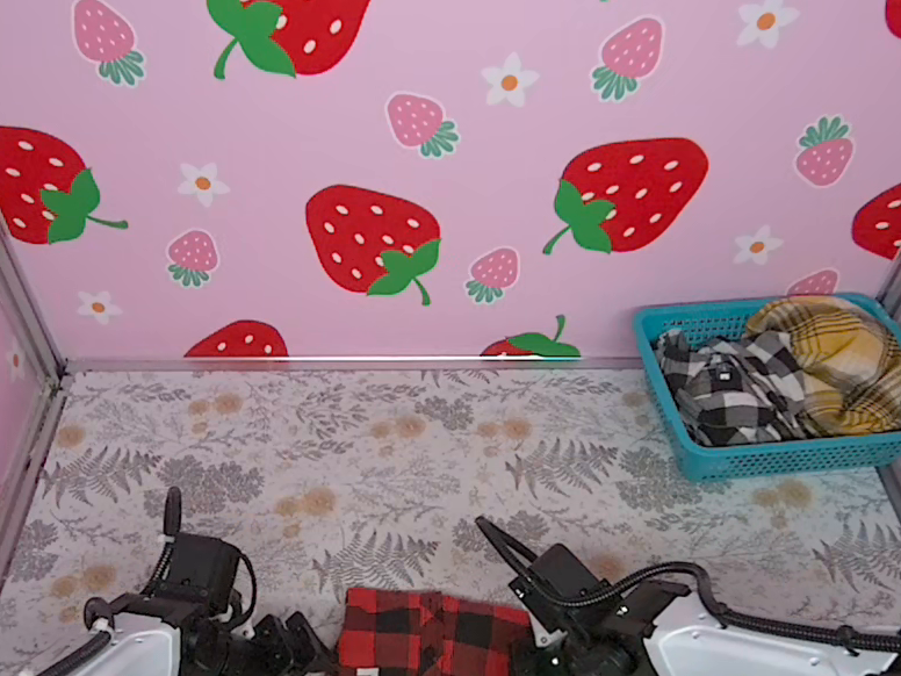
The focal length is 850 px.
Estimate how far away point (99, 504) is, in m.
1.08
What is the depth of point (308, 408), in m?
1.19
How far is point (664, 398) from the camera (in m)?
1.06
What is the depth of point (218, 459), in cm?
113.0
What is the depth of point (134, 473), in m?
1.11
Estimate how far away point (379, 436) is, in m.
1.15
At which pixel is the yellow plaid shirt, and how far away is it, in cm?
(855, 362), 108.1 cm
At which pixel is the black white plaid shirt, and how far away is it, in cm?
(727, 395), 106.4 cm
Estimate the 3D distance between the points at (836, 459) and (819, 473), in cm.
3.3
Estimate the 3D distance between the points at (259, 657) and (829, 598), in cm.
66.4
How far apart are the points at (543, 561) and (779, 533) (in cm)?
47.0
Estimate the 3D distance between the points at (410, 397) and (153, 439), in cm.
35.7
